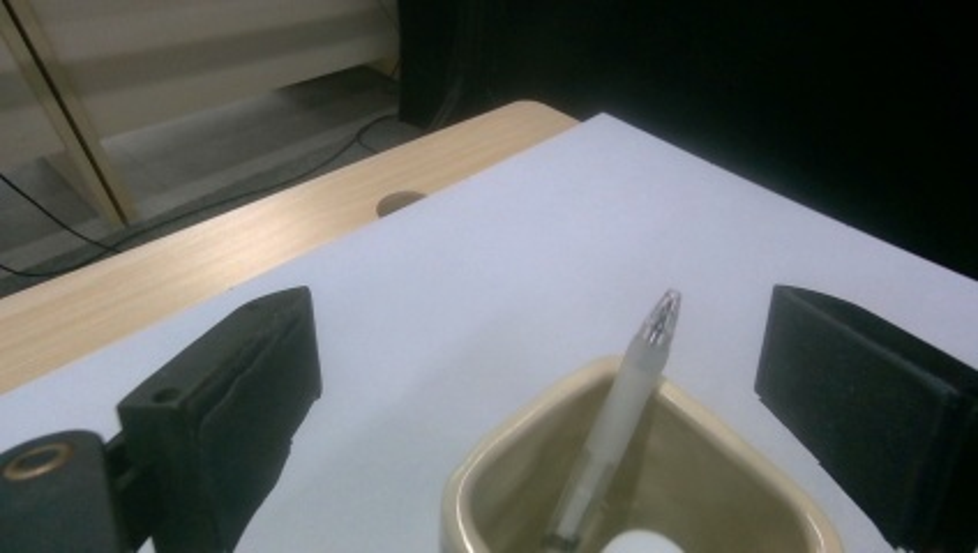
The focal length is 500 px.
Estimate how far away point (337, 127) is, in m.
1.769
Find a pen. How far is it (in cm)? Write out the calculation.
Location: (647, 353)
Endpoints: (599, 415), (633, 431)
Size in pixels = √((633 − 599)² + (431 − 415)²) = 38 px
Real size ≈ 1.1 cm
Distance from the camera = focal length × real size ÷ size in pixels = 500 × 1.1 ÷ 38 = 14.5 cm
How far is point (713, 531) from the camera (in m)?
0.158
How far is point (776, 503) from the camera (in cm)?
13.2
